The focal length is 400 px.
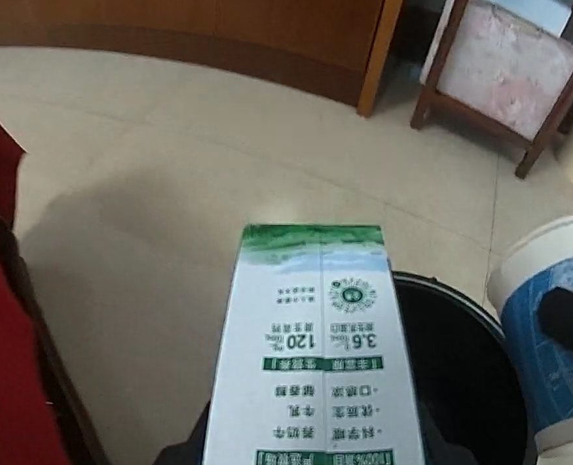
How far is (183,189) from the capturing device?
70.8cm

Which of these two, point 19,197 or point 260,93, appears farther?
point 260,93

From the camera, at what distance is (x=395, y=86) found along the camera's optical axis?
1015mm

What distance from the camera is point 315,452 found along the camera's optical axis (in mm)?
80

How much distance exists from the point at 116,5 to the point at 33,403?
106.4 centimetres

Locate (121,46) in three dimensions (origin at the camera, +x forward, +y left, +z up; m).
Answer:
(1.029, 0.486, 0.571)

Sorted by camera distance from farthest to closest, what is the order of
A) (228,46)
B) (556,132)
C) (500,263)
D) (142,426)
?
1. (556,132)
2. (228,46)
3. (142,426)
4. (500,263)

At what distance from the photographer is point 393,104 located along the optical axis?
95.2 cm

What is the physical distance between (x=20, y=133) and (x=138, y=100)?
31.2cm

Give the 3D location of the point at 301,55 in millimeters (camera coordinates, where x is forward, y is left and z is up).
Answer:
(864, -29, 415)

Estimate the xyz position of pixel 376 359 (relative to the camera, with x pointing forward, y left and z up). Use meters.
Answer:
(0.098, -0.023, -0.033)

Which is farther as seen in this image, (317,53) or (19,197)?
(317,53)

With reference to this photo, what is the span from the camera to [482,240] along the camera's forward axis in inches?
27.54

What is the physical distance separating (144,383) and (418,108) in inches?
30.70

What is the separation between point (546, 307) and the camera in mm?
121

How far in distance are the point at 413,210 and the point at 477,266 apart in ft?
0.521

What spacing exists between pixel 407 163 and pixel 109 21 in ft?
3.010

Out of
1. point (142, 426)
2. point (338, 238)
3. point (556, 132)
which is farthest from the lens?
point (556, 132)

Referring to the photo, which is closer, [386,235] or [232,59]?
[386,235]

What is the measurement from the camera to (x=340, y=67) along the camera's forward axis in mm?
848

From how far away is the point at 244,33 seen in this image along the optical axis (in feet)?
2.870

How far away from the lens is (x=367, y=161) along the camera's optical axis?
79.8 cm

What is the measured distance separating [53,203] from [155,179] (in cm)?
20.8
